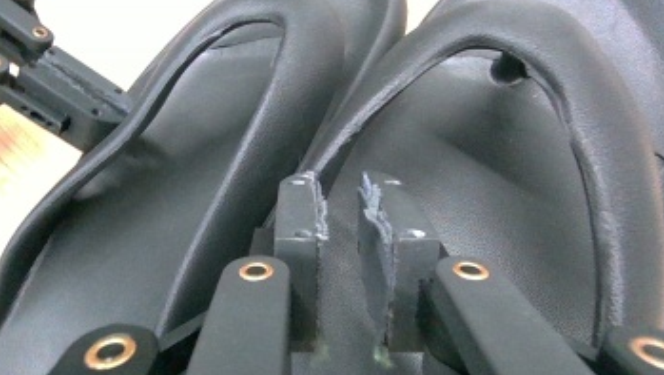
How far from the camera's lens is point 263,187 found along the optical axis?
0.131m

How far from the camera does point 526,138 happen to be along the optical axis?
155mm

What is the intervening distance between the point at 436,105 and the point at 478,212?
0.168 feet

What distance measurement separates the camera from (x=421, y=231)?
79 mm

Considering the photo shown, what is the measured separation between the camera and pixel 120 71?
0.237 metres

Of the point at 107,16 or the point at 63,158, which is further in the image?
the point at 107,16

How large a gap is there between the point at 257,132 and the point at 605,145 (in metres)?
0.091

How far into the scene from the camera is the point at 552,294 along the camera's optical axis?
0.116 metres

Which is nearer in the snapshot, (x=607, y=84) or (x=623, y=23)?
(x=607, y=84)

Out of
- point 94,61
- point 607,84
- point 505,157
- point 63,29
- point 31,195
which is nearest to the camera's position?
point 607,84

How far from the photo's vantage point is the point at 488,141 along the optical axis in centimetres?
15.8

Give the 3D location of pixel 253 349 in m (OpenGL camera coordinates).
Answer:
(-0.010, -0.021, -0.052)

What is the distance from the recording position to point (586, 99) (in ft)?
0.322

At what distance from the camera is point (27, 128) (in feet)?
0.771

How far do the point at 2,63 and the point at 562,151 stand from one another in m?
0.201

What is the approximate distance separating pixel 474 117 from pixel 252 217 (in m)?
0.097

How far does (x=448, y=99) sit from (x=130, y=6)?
0.219 m

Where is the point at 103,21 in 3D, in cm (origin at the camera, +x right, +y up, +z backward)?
(-15.2, 11.0, -26.3)

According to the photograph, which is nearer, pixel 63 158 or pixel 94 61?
pixel 63 158

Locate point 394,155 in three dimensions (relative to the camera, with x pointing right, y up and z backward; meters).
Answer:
(0.024, 0.013, -0.163)

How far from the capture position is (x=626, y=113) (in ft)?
0.325

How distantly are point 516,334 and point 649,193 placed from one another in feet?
0.205

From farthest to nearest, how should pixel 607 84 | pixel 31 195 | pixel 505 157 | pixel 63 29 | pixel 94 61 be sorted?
pixel 63 29 → pixel 94 61 → pixel 31 195 → pixel 505 157 → pixel 607 84
